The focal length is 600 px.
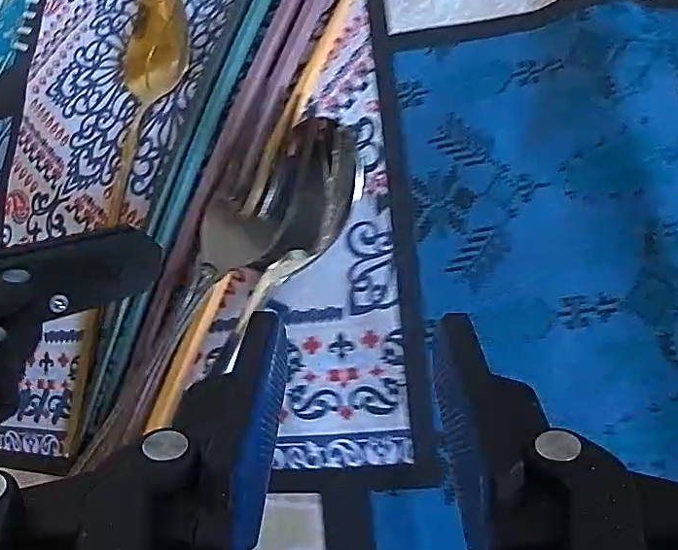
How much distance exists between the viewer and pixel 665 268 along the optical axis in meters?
0.147

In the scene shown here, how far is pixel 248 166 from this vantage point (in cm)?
18.9

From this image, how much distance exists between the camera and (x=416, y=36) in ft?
0.612

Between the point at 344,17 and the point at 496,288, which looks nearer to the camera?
the point at 496,288

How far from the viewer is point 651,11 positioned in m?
0.161

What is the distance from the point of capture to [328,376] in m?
0.174

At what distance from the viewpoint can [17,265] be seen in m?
0.134

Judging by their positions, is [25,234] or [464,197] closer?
[464,197]

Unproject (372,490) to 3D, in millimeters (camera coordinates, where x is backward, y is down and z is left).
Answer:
(-162, 61, -9)

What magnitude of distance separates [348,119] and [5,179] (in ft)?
0.525

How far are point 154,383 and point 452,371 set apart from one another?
11.6cm

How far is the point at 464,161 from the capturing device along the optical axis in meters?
0.174

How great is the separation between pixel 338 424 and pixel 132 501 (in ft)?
0.337

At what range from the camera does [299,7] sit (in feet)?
0.644

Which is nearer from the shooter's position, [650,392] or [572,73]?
[650,392]

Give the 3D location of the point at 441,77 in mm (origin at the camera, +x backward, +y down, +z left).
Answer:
(-182, -63, -33)

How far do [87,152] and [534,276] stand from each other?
0.176m
